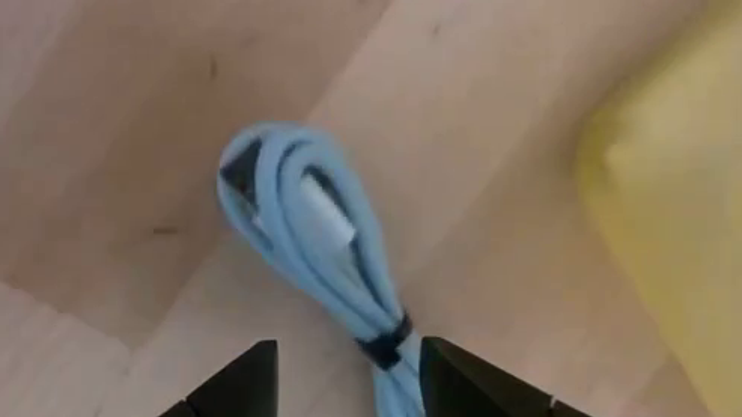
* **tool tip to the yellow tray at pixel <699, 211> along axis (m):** 0.048
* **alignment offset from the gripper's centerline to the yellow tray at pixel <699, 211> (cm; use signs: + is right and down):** 11.1, -2.2
